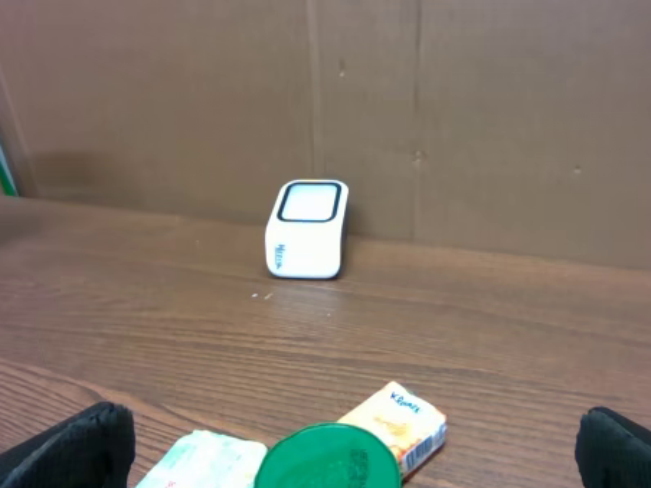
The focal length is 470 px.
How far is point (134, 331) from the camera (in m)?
0.463
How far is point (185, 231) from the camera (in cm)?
71.4
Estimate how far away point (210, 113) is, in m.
0.695
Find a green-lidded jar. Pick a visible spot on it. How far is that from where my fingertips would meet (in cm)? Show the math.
Where the fingertips would meet: at (354, 428), depth ≈ 9.5 cm
Green-lidded jar: at (329, 477), depth ≈ 20.6 cm
Ahead = object depth - fingertip depth = 20.6 - 9.5 = 11.1 cm
Right of the fingertips ≈ -1.2 cm
Down from the fingertips ≈ 6.3 cm
Straight-line distance = √(ahead² + right² + down²) = √(11.1² + (-1.2)² + 6.3²) = 12.8 cm
